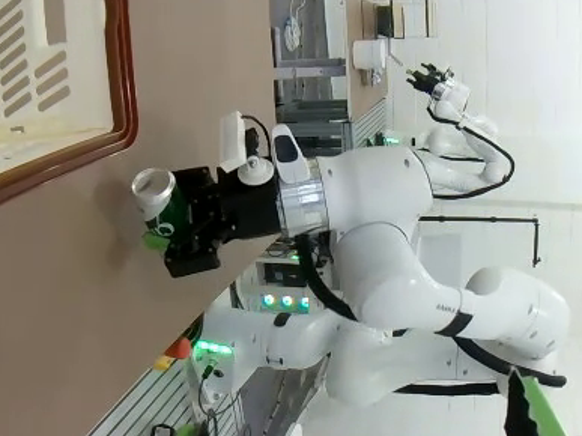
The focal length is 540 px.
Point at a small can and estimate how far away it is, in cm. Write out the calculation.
Position in the image: (163, 206)
Edges: (152, 169), (171, 241)
Size in the image = √((171 − 152)² + (241 − 169)²) = 74 px
Physical size ≈ 8.5 cm
Distance from the camera = focal length × physical size / size in the image = 540 × 8.5 / 74 = 62.0 cm
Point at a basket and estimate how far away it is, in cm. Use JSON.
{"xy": [23, 12], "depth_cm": 29.1}
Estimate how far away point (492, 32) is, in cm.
403.0
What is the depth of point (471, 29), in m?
4.075
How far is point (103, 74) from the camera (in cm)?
29.2
